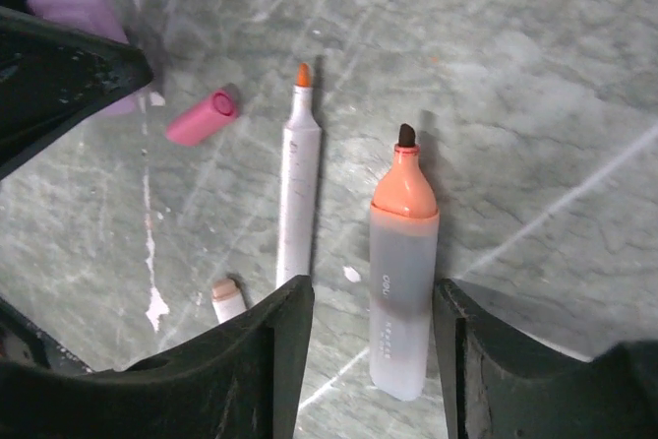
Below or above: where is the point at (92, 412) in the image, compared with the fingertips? below
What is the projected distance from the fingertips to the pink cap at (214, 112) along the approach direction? 5.2 centimeters
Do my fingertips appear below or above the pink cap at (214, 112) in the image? below
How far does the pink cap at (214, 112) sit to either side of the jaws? left 5.9 centimeters
